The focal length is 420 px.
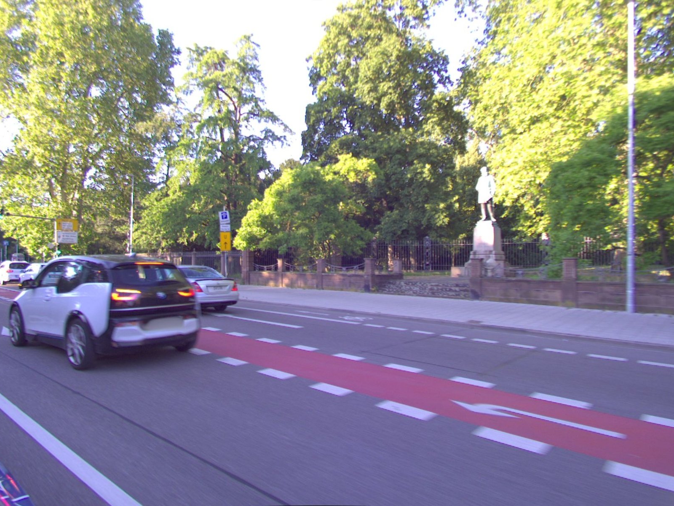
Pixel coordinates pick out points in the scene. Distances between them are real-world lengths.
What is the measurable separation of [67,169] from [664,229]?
4275cm

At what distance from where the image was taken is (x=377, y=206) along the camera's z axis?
4070 cm

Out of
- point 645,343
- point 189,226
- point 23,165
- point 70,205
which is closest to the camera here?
point 645,343

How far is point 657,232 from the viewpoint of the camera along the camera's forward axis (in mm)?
15800

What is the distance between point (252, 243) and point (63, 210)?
88.6 ft

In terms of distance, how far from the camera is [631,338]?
8558 mm

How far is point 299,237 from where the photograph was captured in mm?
20520

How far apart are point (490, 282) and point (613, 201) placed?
14.4ft

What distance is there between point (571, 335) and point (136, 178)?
39658 millimetres

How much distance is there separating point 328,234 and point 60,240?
29521 millimetres

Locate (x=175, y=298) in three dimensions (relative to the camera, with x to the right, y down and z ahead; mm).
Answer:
(-2049, 562, 5245)

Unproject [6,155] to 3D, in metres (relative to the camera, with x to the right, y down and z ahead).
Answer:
(-30.21, -8.64, 37.17)

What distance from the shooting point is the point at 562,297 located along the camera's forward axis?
44.1ft

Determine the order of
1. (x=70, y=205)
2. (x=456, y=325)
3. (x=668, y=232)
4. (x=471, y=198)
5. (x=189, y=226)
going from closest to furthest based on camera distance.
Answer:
(x=456, y=325), (x=668, y=232), (x=189, y=226), (x=70, y=205), (x=471, y=198)

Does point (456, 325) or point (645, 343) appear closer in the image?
point (645, 343)

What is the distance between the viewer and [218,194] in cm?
2718

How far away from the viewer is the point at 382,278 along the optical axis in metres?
19.0

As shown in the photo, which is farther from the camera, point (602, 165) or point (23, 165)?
point (23, 165)

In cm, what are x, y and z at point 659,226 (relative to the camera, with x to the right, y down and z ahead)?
(1049, -84, 1413)

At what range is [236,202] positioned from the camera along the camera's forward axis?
31465mm

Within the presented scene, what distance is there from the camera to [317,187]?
1992 cm

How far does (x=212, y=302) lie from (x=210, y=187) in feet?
76.1
